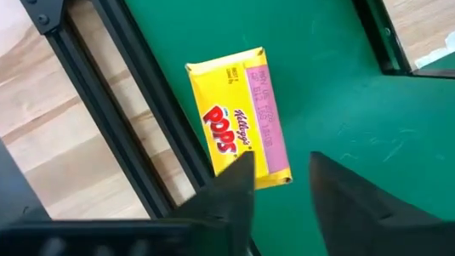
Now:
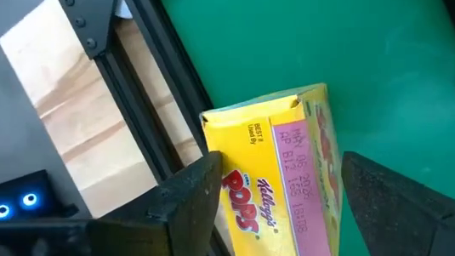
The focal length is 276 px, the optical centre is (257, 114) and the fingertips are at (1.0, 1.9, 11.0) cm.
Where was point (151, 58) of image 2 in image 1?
[107, 35]
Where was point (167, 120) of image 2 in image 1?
[122, 95]
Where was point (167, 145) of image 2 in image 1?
[122, 119]
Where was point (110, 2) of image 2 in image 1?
out of view
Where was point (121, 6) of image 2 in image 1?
out of view
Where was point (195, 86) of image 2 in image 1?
[150, 62]
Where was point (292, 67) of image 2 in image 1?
[238, 44]
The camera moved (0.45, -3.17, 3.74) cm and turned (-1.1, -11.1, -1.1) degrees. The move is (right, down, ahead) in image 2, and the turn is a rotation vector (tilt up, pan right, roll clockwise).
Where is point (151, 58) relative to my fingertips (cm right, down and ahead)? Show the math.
Same point in image 1: (107, 35)
Lens distortion: small
Without the rotation = (107, 35) rotated by (1.1, 11.1, 1.1) degrees = (171, 34)
Shift in y = 34 - 58 = -24 px
Pixels from centre = 34 - 114 = -80 px
Depth = (focal length * move down - pixels from centre * move ahead) / shift = (276 * (-3.17) - (-80) * 3.74) / (-24) = (-874.92 - (-299.2)) / (-24) = -575.72 / (-24) = 24.0 cm
Right of the camera = (x - centre x) * depth / focal length = (151 - 257) * 24.0 / 276 = -9.2 cm
Down from the camera = (y - centre y) * depth / focal length = (58 - 114) * 24.0 / 276 = -4.9 cm
From the fingertips = (right, down, depth) - fingertips = (-9.2, -4.9, 24.0) - (1.0, 1.9, 11.0) = (-10.2, -6.8, 13.0) cm
If I closed now, would that point be between the fingertips? no
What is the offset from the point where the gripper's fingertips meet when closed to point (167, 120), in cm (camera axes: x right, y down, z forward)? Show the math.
Same point in image 1: (122, 95)
Lens distortion: small
Without the rotation = (122, 95) rotated by (1.1, 11.1, 1.1) degrees = (183, 89)
Shift in y = 89 - 120 = -31 px
Pixels from centre = 89 - 114 = -25 px
Depth = (focal length * move down - pixels from centre * move ahead) / shift = (276 * (-3.17) - (-25) * 3.74) / (-31) = (-874.92 - (-93.5)) / (-31) = -781.42 / (-31) = 25.2 cm
Right of the camera = (x - centre x) * depth / focal length = (167 - 257) * 25.2 / 276 = -8.2 cm
Down from the camera = (y - centre y) * depth / focal length = (120 - 114) * 25.2 / 276 = 0.5 cm
From the fingertips = (right, down, depth) - fingertips = (-8.2, 0.5, 25.2) - (1.0, 1.9, 11.0) = (-9.2, -1.4, 14.2) cm
If I closed now, would that point be between the fingertips? no
